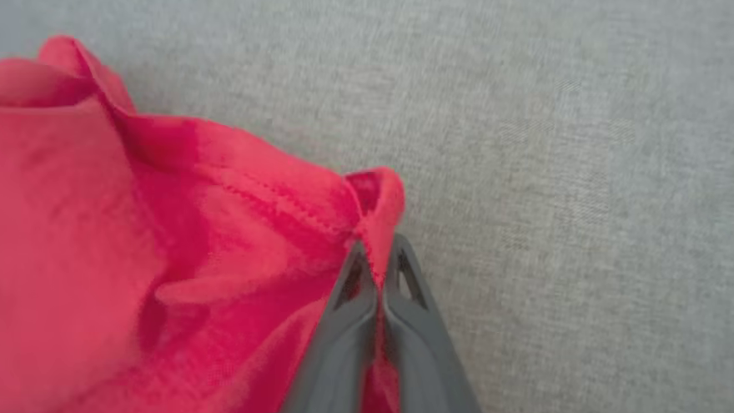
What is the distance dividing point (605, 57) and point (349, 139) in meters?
0.096

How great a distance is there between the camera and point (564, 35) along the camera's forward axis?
0.147 m

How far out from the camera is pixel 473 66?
0.484 ft

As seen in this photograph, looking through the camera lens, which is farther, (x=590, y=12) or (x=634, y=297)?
(x=590, y=12)

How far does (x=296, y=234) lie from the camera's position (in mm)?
133

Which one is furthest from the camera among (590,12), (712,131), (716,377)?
(590,12)

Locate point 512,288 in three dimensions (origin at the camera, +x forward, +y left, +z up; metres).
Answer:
(0.119, -0.044, -0.025)

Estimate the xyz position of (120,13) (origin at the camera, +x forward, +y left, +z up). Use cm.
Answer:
(18.2, 10.4, 8.1)

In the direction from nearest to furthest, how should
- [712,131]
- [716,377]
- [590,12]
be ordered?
[716,377]
[712,131]
[590,12]

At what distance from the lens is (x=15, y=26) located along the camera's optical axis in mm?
189

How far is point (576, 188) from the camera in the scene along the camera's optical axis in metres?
0.126

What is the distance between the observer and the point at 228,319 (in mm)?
128

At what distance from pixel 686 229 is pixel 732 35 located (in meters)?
0.081

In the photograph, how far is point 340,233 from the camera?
0.130 meters

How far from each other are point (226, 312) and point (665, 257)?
137mm

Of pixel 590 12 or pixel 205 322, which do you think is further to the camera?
pixel 590 12

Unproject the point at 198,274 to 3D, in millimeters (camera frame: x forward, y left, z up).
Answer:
(135, 54, -22)

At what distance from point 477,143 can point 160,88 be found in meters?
0.122

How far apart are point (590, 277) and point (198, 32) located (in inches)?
6.74

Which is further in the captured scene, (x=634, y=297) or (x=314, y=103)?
(x=314, y=103)

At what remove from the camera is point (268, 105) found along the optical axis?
15.4 centimetres

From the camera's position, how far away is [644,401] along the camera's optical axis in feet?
0.339

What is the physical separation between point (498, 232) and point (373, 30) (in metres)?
0.091
